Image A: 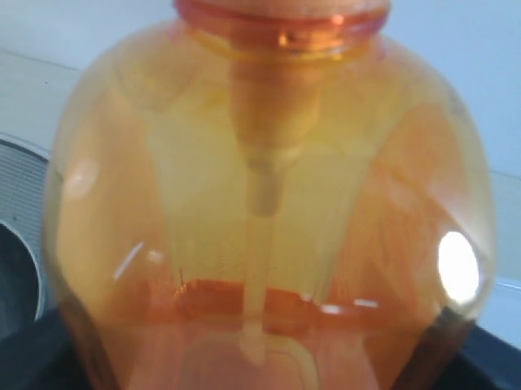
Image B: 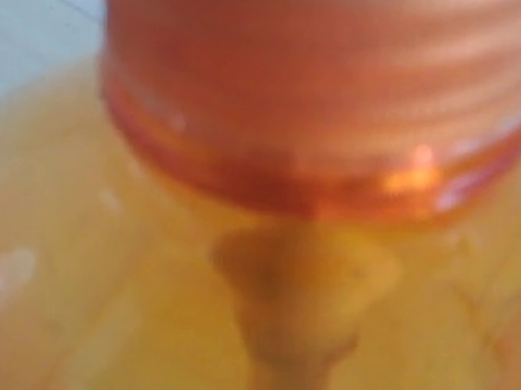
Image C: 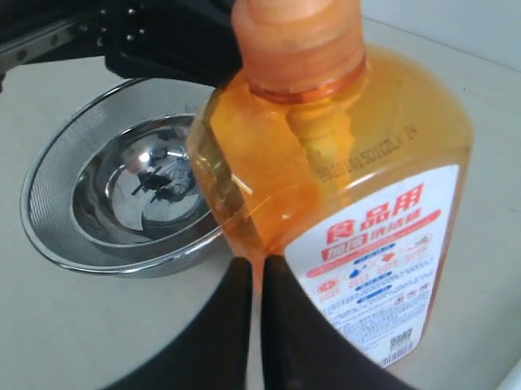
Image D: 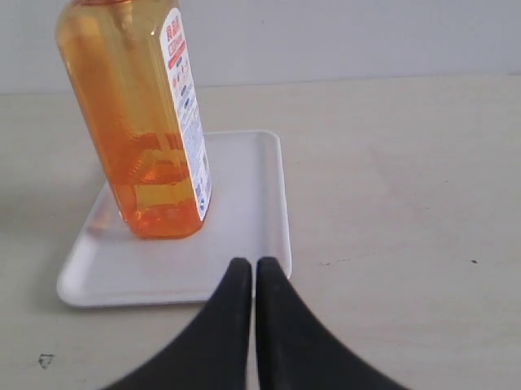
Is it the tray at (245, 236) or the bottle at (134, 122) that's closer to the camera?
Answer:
The bottle is nearer the lens.
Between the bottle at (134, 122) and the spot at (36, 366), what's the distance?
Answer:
Estimated: 0.189 meters.
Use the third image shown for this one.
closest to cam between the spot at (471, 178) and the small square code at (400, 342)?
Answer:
That would be the small square code at (400, 342).
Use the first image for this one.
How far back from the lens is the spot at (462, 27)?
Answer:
About 0.369 meters.
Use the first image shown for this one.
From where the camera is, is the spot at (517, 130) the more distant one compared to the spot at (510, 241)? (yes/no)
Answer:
yes
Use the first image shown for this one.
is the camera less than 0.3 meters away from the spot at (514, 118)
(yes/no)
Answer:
no
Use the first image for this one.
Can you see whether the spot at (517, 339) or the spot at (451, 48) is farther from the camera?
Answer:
The spot at (451, 48) lies farther out.
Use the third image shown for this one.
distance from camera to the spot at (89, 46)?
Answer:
The camera is 0.186 meters from the spot at (89, 46).
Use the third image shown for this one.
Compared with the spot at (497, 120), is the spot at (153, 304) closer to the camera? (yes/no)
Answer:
yes
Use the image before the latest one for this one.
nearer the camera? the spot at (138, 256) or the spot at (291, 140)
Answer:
Should be the spot at (291, 140).
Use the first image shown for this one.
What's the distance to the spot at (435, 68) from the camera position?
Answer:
Approximately 0.401 meters.
